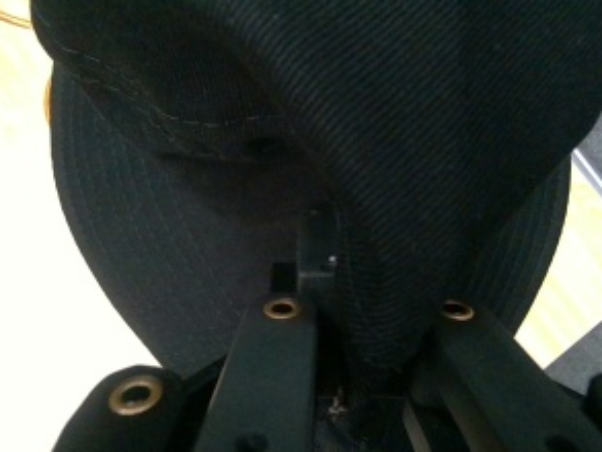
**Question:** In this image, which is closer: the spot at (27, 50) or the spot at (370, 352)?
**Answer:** spot at (370, 352)

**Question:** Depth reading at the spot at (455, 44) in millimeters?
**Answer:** 61

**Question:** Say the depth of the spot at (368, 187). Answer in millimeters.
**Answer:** 66

